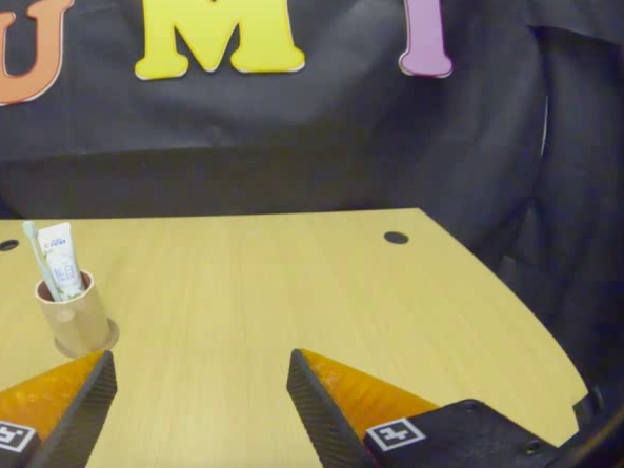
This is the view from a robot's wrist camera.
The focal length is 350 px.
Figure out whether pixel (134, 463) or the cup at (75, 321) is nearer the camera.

pixel (134, 463)

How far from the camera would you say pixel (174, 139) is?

59.2 cm

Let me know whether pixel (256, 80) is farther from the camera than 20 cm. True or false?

true

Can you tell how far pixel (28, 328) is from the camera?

32.8 cm

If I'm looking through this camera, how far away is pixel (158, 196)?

64.5 cm

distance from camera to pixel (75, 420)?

7.6 cm

